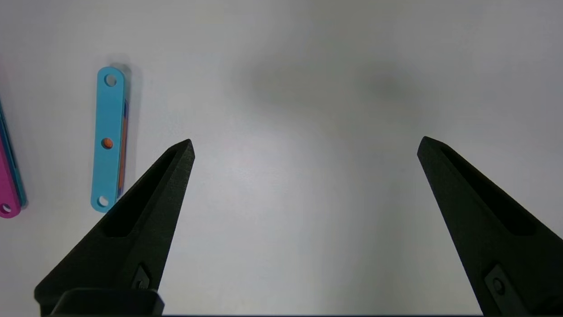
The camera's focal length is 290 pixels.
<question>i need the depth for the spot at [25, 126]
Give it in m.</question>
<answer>About 0.242 meters.</answer>
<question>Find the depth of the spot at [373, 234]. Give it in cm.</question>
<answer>About 26.7 centimeters.</answer>
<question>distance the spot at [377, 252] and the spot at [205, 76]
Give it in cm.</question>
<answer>About 21.8 centimeters.</answer>
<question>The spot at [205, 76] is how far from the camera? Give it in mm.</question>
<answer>About 236 millimeters.</answer>
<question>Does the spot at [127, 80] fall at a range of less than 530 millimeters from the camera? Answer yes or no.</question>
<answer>Yes.</answer>
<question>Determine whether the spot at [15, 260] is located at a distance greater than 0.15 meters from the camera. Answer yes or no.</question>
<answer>Yes.</answer>
